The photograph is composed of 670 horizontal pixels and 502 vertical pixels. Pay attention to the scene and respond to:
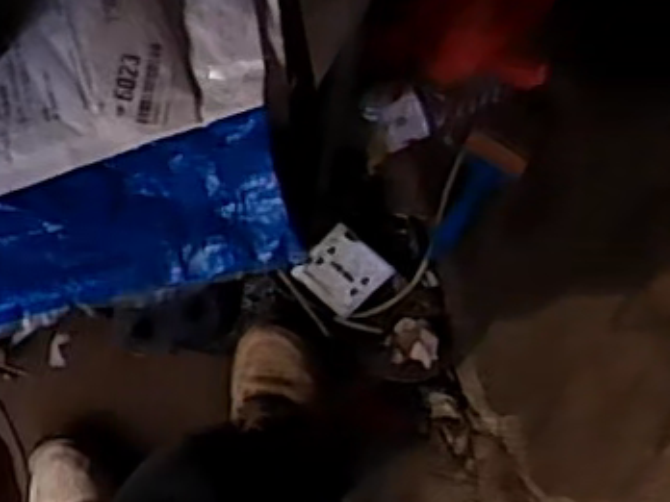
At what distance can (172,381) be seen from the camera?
1.292 metres

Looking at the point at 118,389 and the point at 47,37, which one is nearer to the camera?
the point at 47,37

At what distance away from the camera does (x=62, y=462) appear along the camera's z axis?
1.224 m

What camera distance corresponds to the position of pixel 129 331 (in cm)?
128.2

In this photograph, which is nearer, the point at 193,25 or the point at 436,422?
the point at 193,25

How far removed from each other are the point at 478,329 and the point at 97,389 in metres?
0.442

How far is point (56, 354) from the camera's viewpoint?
4.190 ft

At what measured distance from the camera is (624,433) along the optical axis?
129.1 centimetres

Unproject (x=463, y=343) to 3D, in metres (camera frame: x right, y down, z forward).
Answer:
(0.145, 0.106, 1.316)

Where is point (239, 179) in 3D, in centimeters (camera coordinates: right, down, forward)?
(-3.8, -2.9, 45.5)

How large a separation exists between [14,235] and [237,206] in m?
0.095

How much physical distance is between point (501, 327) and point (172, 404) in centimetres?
38.4

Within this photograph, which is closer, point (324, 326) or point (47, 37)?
point (47, 37)

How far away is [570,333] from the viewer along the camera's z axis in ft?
4.350

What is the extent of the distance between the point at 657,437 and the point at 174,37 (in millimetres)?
979

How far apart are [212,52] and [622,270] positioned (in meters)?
0.961

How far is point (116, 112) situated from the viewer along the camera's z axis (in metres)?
0.452

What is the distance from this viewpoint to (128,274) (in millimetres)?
458

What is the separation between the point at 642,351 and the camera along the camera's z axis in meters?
1.317

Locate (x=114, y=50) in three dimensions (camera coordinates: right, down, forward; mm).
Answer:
(-89, -81, 452)

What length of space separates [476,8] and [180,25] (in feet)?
2.429
